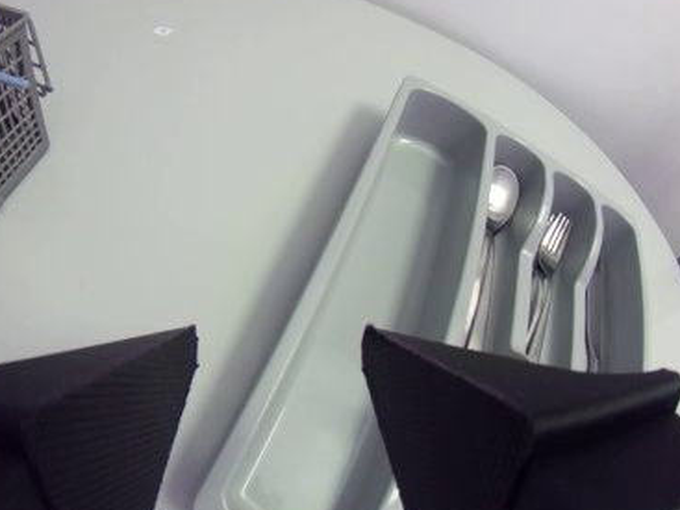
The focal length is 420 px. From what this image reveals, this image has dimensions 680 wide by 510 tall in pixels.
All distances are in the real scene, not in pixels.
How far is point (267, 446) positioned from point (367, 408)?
6.4 cm

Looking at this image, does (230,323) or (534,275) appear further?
(534,275)

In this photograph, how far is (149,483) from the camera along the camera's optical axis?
8.0 centimetres

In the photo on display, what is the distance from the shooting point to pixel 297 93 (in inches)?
14.62

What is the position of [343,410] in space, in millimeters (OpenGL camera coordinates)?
(4, -92, -238)

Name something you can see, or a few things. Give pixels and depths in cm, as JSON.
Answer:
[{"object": "organizer", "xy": [347, 332], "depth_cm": 26.4}]

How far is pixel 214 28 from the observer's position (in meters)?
0.39

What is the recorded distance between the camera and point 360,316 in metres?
0.27

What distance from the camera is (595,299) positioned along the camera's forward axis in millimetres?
356

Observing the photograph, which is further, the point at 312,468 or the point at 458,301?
the point at 458,301

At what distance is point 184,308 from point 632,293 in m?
0.38

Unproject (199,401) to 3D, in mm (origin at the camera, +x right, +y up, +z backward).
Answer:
(-76, -82, -214)

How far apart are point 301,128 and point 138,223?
16.2 centimetres

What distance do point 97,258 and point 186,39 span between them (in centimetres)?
26.1

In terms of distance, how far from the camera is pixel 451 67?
49.7cm

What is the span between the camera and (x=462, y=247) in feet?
0.90

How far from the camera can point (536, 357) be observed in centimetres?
29.5

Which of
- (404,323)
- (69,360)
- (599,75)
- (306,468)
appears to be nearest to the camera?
(69,360)
